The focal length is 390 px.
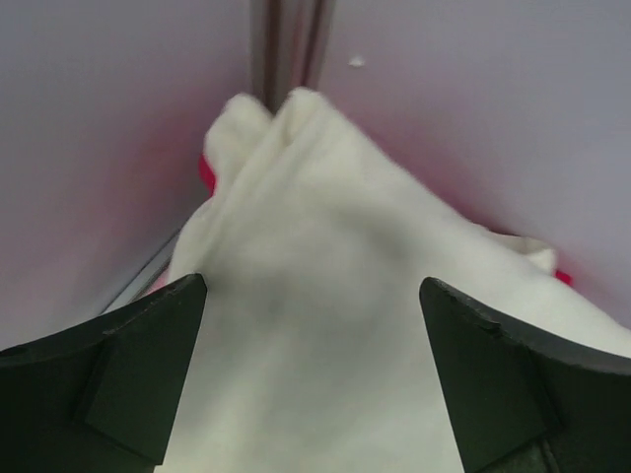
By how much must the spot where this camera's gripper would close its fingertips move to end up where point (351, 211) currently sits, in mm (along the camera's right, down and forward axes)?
(17, -32, 24)

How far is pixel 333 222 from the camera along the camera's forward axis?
6.81 inches

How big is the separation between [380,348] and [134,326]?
4.58 inches

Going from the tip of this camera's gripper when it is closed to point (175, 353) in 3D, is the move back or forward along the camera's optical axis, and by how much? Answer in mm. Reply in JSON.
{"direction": "back", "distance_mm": 26}

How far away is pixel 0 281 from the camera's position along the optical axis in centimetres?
14.8

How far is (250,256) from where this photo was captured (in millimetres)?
165

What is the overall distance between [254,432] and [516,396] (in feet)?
0.403

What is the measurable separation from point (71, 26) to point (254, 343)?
0.129 meters

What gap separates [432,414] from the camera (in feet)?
0.599

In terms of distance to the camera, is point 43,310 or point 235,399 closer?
point 235,399

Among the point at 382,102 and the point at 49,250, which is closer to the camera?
the point at 49,250

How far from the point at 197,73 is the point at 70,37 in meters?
0.069

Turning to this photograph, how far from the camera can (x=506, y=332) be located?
91 millimetres

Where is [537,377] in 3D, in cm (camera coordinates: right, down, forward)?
(4.2, 2.6, 7.3)

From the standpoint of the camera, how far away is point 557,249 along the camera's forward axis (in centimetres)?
23.0

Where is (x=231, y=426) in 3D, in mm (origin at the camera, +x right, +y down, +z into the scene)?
(-37, 81, 165)

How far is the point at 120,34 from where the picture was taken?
0.406 feet

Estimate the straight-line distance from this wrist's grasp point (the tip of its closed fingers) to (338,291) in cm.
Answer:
2.8

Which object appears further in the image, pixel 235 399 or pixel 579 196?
pixel 579 196

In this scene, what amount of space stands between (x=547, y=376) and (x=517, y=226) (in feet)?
0.617

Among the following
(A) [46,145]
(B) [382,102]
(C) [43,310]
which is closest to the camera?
(A) [46,145]

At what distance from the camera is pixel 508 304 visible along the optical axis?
183 mm

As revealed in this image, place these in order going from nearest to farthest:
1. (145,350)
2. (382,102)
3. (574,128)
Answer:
1. (145,350)
2. (574,128)
3. (382,102)

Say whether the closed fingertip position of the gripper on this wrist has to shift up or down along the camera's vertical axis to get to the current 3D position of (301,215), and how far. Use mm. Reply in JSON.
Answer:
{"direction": "up", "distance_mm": 30}

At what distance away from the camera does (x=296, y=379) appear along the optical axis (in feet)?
0.566

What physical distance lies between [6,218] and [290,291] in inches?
4.22

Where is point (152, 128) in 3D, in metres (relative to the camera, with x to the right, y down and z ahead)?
(-0.074, -0.050, 0.173)
